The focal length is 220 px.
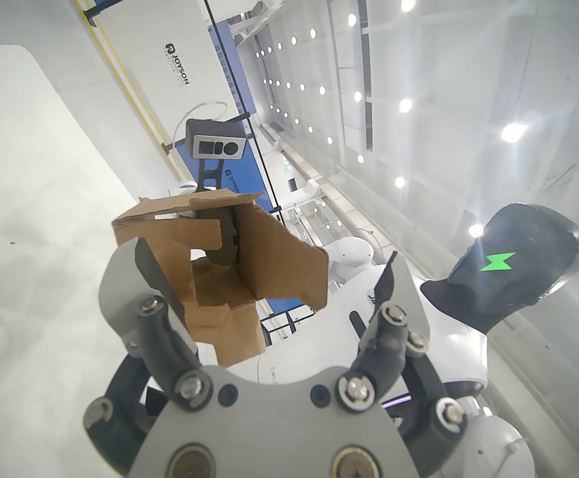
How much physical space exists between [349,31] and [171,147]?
13.626ft

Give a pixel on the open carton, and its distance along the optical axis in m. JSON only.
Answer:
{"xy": [271, 254], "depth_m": 0.140}

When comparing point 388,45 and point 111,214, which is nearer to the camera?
point 111,214

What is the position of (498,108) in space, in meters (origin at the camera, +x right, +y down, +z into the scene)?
(2.814, -1.704, 2.479)

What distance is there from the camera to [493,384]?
321.8cm

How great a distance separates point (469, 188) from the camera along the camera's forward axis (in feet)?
10.589

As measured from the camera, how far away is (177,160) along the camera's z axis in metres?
2.910

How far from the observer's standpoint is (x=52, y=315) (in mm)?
294

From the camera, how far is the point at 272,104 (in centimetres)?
700.9

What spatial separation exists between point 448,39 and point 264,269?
4355mm

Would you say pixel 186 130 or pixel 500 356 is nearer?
pixel 186 130

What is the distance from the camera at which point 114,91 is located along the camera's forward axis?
6.661ft

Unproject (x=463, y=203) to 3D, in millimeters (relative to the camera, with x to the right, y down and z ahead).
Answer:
(3064, -644, 3410)

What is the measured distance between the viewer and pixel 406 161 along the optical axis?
4.076 meters

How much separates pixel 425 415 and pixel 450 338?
0.414 metres

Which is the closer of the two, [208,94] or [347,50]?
[208,94]

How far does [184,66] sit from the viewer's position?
2244mm

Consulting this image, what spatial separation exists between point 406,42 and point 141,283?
481.7 centimetres
